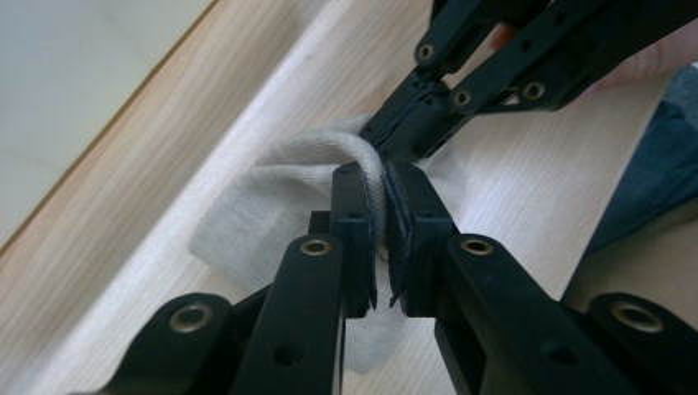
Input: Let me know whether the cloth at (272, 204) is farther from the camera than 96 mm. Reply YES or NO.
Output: YES.
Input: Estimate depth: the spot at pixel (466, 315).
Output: 63 mm.
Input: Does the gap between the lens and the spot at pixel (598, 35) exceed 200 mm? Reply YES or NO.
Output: NO.
